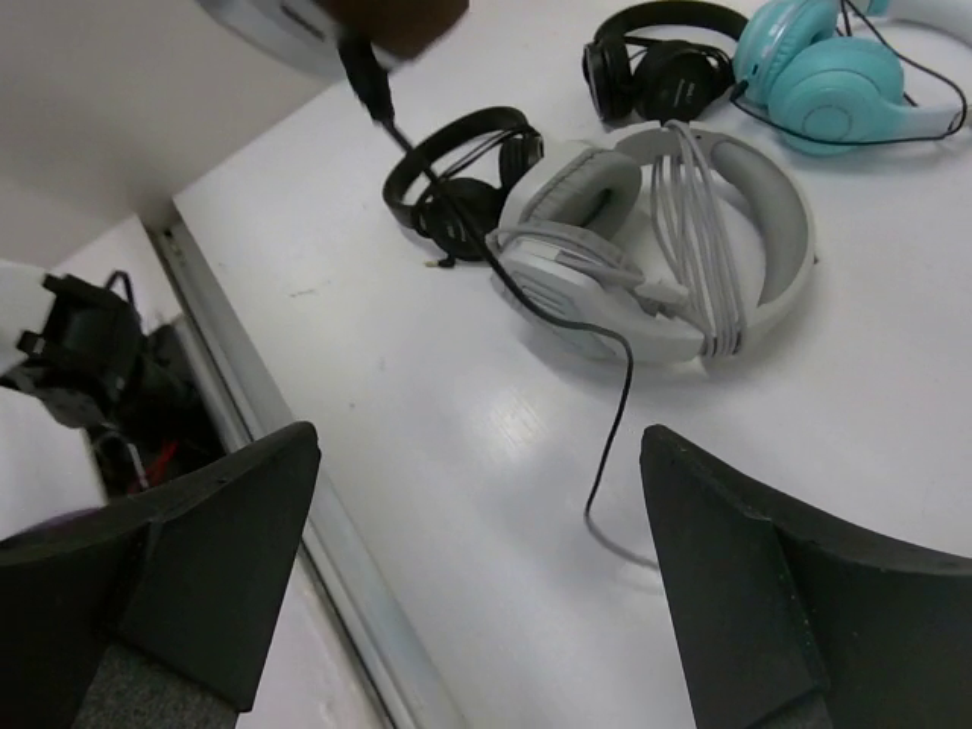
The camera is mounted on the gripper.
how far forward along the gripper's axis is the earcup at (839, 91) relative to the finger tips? Around 33.7 centimeters to go.
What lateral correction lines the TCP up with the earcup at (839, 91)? About 24.5 centimeters right.
